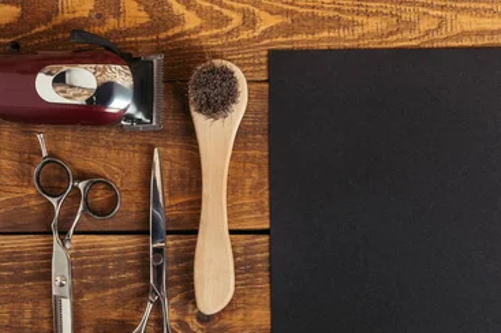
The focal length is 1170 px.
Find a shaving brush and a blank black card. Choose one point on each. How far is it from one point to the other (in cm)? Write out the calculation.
Shaving brush: pixel (216, 158), depth ≈ 73.1 cm
Blank black card: pixel (442, 281), depth ≈ 74.4 cm
Gap in the image plane ≈ 16.1 cm
Depth gap = 74.4 − 73.1 = 1.3 cm
Distance = √(gap in the image plane² + depth gap²) = √(16.1² + 1.3²) = 16.2 cm
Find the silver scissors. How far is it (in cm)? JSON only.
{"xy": [66, 259], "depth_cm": 73.7}
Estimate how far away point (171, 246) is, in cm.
74.5
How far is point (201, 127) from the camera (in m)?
0.728
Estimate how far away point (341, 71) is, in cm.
74.3
